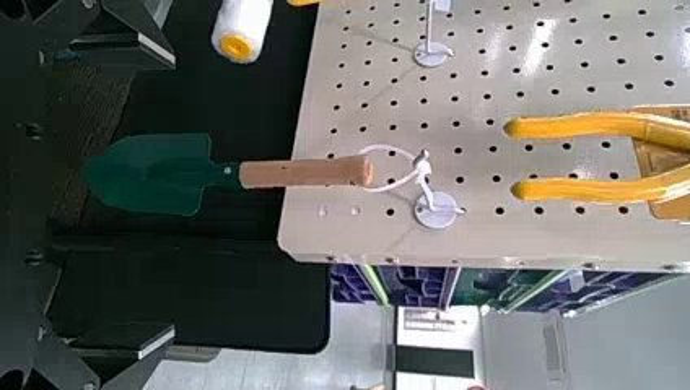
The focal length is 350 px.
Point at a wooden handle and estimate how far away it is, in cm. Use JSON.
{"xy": [349, 171], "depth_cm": 21.7}
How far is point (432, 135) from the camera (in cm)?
32.1
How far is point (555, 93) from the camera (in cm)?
31.7
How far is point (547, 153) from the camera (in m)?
0.291
